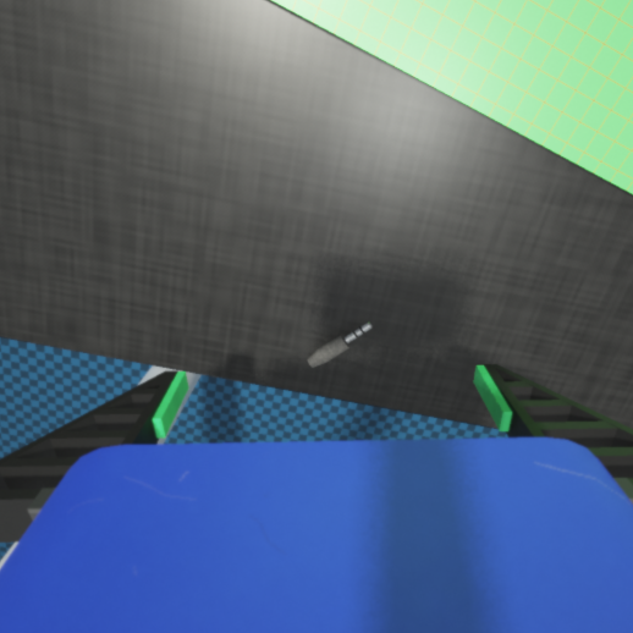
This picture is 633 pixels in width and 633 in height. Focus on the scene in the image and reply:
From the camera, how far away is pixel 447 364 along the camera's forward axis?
0.21m

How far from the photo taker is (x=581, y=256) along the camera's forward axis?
0.603ft

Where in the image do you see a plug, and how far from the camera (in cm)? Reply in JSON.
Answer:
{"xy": [336, 346], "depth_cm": 19.6}

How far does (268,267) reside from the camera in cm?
19.1

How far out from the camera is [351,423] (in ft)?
4.22

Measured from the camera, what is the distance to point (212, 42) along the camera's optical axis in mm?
158

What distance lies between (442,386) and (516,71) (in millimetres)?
135

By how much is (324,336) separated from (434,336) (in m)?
0.05

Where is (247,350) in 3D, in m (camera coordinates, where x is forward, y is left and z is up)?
(0.207, 0.033, -0.016)

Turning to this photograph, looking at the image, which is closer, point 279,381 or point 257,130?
point 257,130

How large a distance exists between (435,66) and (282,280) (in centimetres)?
10.1

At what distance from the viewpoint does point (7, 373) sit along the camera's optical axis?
1258 millimetres

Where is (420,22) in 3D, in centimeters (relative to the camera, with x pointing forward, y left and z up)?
(15.2, -3.7, 10.3)

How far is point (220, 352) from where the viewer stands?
20.8 cm

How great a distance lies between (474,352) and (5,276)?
21.7cm

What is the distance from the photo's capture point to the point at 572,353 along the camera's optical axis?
0.20 meters

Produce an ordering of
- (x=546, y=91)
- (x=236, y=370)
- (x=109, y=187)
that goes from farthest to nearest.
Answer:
(x=236, y=370) → (x=109, y=187) → (x=546, y=91)

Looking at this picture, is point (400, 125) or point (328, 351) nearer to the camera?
point (400, 125)
